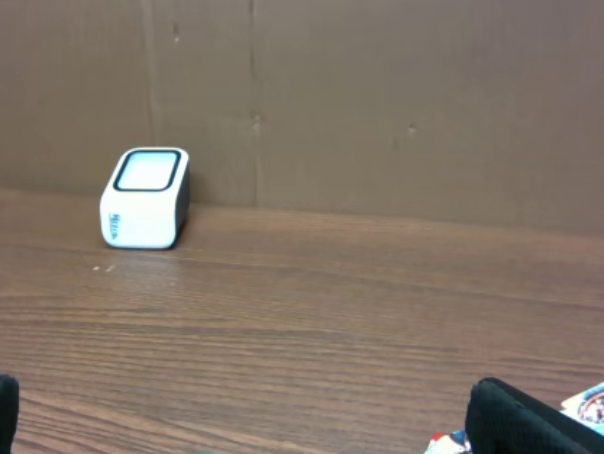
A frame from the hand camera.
Looking from the camera, how much further away is the spot at x=55, y=150 than the spot at x=464, y=261?
15.9 cm
What's the camera's distance to the spot at x=503, y=176?
58.9 cm
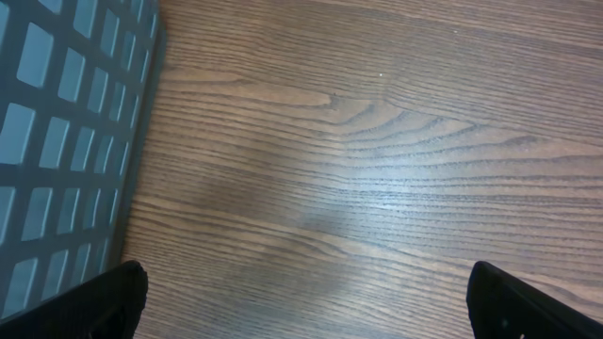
What's the camera's distance to the spot at x=220, y=148?
27.9 cm
